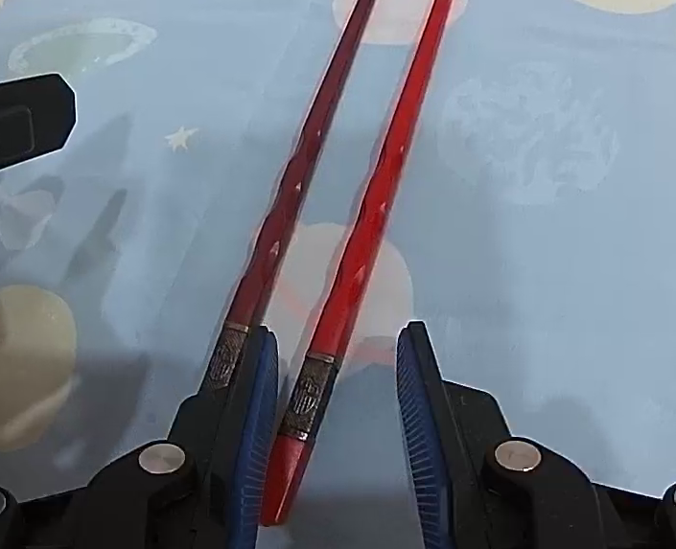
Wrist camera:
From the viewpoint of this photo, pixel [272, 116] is 17.5 centimeters away.
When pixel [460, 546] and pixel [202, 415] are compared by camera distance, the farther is pixel [202, 415].
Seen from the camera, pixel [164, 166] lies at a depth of 17.5 centimeters.
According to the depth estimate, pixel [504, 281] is 13.7 centimeters from the camera.
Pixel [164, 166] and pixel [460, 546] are 14.3 centimeters apart.
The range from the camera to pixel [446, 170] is 15.4 centimeters.
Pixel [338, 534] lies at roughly 11.9 centimeters from the camera.
